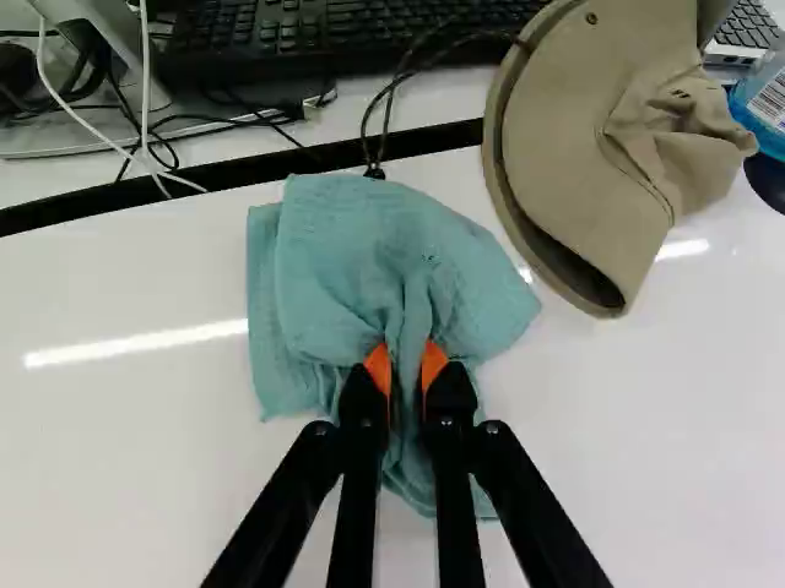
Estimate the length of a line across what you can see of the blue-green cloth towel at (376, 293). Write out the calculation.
Actual size: about 15.0 cm
Edges: (319, 408), (426, 196)
Size in pixels = sqrt((426 - 319)^2 + (408 - 196)^2) = 237 px
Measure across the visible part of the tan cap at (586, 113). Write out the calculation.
Actual size: about 21.4 cm
Edges: (511, 49), (699, 208)
Size in pixels = sqrt((699 - 511)^2 + (208 - 49)^2) = 246 px
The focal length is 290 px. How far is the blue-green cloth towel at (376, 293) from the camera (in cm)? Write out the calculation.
Distance = focal length * actual size / size in pixels = 290 * 15.0 / 237 = 18.4 cm
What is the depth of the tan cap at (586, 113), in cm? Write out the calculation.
Distance = focal length * actual size / size in pixels = 290 * 21.4 / 246 = 25.2 cm
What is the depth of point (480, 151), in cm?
26.8
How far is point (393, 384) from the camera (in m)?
0.144
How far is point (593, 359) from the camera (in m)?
0.211
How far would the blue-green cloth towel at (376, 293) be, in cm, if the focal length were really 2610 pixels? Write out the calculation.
Distance = focal length * actual size / size in pixels = 2610 * 15.0 / 237 = 165.2 cm
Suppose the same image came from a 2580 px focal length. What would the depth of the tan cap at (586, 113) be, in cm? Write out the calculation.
Distance = focal length * actual size / size in pixels = 2580 * 21.4 / 246 = 224.4 cm
